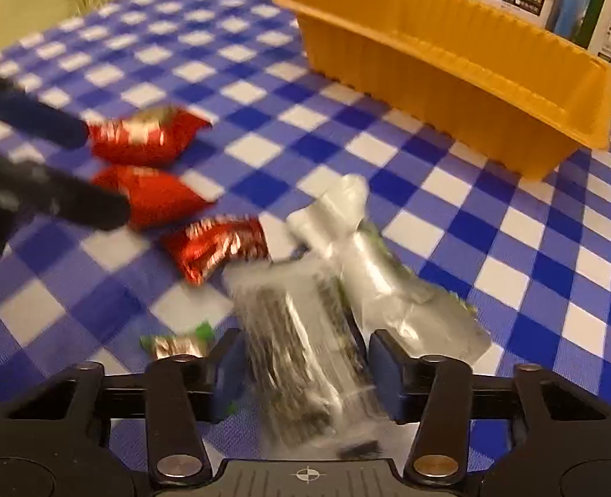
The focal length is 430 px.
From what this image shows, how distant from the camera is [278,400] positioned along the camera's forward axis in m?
0.126

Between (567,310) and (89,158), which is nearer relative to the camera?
(567,310)

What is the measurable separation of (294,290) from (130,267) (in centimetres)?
9.0

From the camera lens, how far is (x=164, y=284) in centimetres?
19.2

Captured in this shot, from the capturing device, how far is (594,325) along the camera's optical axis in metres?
0.201

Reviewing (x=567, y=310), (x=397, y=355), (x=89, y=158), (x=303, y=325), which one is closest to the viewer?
(x=397, y=355)

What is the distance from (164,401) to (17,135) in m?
0.278

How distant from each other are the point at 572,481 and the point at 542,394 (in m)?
0.027

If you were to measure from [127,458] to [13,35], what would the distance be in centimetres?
138.2

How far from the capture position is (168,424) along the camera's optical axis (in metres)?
0.069

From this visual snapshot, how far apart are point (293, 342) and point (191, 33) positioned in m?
0.378

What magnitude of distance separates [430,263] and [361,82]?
18.0cm

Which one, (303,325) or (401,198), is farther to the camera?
(401,198)

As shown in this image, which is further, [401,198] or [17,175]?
[401,198]

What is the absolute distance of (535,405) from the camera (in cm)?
7.0

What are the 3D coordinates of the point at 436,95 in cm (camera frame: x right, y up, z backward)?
(9.3, 10.8, -28.9)

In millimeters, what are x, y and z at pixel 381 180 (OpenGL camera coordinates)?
(47, 42, -265)

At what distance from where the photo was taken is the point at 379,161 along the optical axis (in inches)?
10.92

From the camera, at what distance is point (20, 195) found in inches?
4.54

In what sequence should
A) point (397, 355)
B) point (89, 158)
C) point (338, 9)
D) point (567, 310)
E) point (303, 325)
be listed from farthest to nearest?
1. point (338, 9)
2. point (89, 158)
3. point (567, 310)
4. point (303, 325)
5. point (397, 355)

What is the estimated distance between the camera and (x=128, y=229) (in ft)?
0.694

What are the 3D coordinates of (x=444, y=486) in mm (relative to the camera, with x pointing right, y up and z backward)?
(20, -34, -54)

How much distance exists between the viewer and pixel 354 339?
0.457ft
